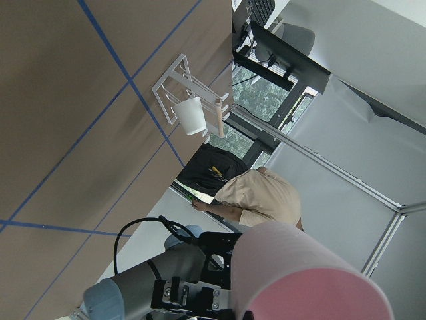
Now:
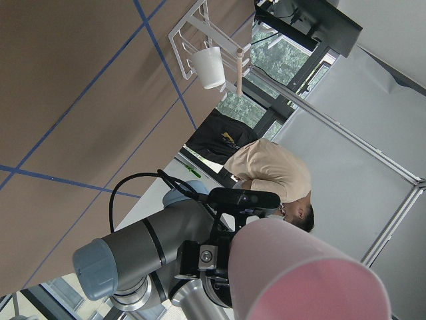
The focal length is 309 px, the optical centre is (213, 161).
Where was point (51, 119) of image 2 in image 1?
[43, 172]
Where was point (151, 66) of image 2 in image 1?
[137, 116]
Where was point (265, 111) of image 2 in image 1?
[253, 142]
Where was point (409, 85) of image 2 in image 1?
[387, 112]
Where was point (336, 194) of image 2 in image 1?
[326, 221]
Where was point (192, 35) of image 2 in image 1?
[175, 85]
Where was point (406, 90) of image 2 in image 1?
[384, 119]
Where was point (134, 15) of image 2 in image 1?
[120, 75]
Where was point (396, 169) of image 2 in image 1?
[377, 198]
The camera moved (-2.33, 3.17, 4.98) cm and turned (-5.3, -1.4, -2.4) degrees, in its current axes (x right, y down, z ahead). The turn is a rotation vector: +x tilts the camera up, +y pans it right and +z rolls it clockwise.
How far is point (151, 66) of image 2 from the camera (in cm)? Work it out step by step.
In image 1: (137, 116)
Lens distortion: small
Corrected for the turn = (137, 116) rotated by (5.3, 1.4, 2.4) degrees = (146, 84)
Shift in y = 84 - 66 = 18 px
Pixels from centre = 84 - 161 = -77 px
Depth = (focal length * move down - pixels from centre * move ahead) / shift = (309 * 3.17 - (-77) * 4.98) / 18 = (979.53 - (-383.46)) / 18 = 1362.99 / 18 = 75.7 cm
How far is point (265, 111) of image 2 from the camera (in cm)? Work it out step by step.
In image 1: (253, 142)
Lens distortion: small
Corrected for the turn = (253, 142) rotated by (5.3, 1.4, 2.4) degrees = (263, 115)
Shift in y = 115 - 111 = 4 px, too small to triangulate
Depth by eye ≈ 294.7 cm
